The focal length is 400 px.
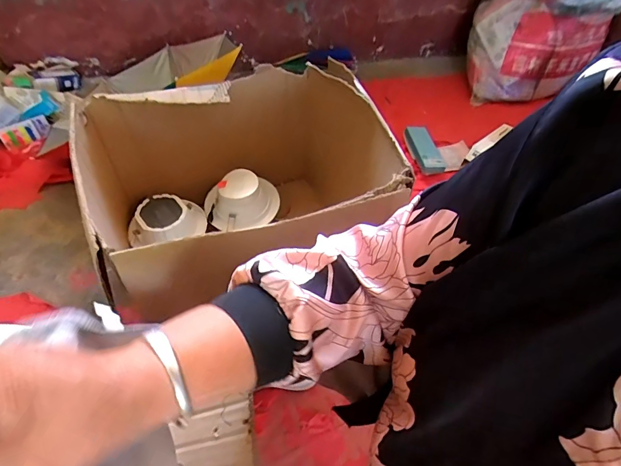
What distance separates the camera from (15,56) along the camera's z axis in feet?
4.620

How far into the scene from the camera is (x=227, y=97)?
881 mm

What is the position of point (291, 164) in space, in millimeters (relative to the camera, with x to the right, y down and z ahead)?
(-52, -192, 1103)

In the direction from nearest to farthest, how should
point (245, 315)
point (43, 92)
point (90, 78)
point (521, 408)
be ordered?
point (521, 408), point (245, 315), point (43, 92), point (90, 78)

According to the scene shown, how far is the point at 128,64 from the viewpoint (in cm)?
153.0

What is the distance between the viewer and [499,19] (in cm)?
133.1

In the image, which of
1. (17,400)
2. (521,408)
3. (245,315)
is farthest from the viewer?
(245,315)

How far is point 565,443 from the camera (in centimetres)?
18.9

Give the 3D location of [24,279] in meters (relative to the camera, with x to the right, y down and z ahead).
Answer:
(-0.698, 0.114, 0.966)

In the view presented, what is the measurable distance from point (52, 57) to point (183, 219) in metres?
1.020

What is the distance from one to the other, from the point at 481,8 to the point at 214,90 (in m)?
1.017

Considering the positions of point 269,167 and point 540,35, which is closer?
point 269,167

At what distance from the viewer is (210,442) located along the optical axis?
35.8 cm

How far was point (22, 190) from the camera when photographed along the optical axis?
1113 millimetres

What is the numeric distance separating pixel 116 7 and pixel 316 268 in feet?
4.850

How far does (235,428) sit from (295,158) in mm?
831

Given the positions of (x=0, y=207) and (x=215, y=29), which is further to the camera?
(x=215, y=29)

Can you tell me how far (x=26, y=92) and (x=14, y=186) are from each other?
0.364 meters

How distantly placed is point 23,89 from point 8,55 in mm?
261

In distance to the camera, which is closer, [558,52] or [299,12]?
[558,52]

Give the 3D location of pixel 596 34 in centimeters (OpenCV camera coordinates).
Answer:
(93.6, -65.0, 129.3)

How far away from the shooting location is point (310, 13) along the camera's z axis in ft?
5.021

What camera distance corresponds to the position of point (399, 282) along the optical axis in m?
0.281
